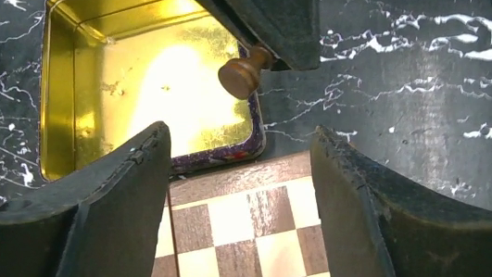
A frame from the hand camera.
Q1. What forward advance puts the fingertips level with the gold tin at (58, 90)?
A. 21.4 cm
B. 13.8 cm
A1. B.

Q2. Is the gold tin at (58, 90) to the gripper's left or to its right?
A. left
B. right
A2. A.

